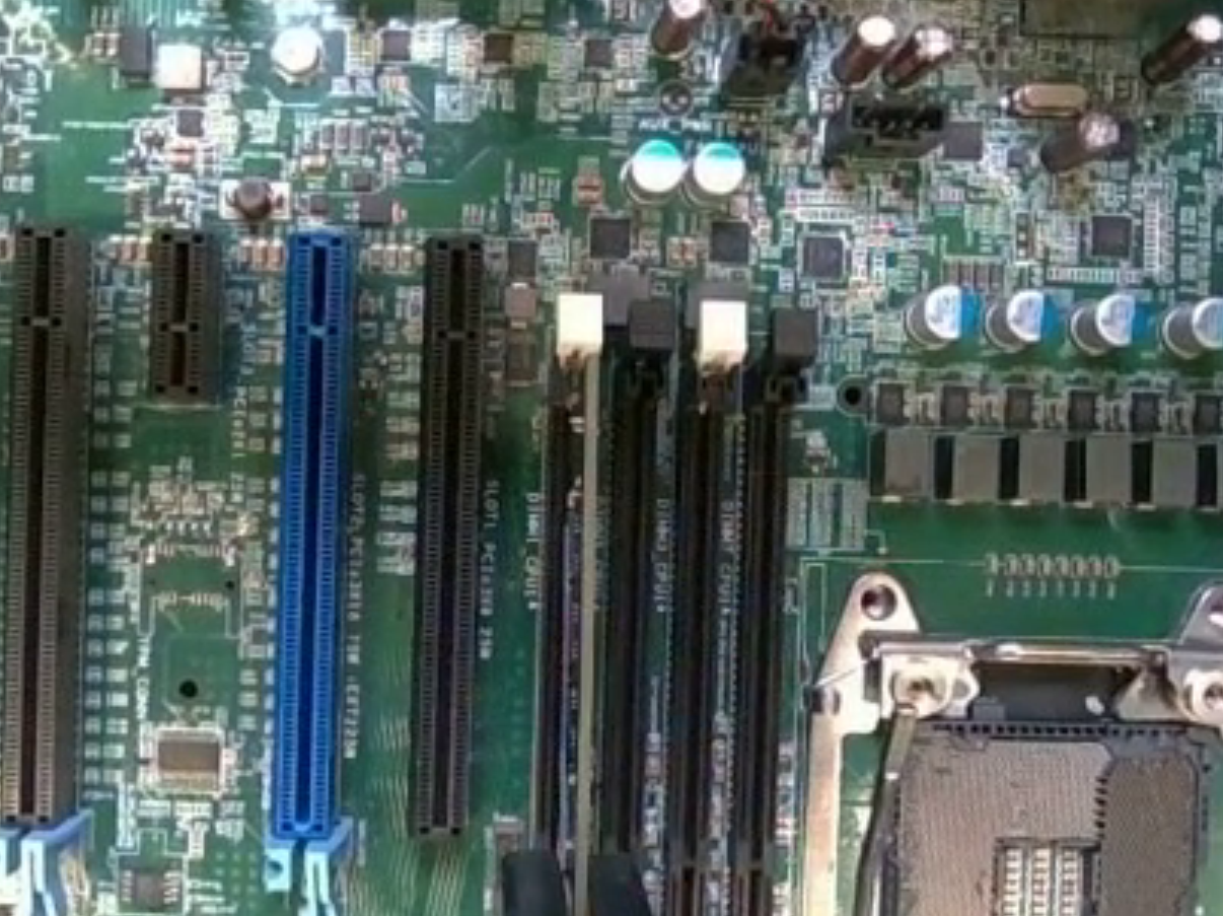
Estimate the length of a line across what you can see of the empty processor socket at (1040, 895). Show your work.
Real span ≈ 4.8 cm
Edges: (892, 890), (1190, 902)
Span in pixels = √((1190 − 892)² + (902 − 890)²) = 298 px
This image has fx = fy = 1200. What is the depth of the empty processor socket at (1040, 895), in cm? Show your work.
Depth = focal length × real span ÷ span in pixels = 1200 × 4.8 ÷ 298 = 19.3 cm
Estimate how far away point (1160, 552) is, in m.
0.188
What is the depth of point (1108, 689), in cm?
18.8
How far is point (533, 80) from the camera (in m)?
0.187
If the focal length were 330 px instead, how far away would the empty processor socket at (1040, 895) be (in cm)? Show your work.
Depth = focal length × real span ÷ span in pixels = 330 × 4.8 ÷ 298 = 5.3 cm
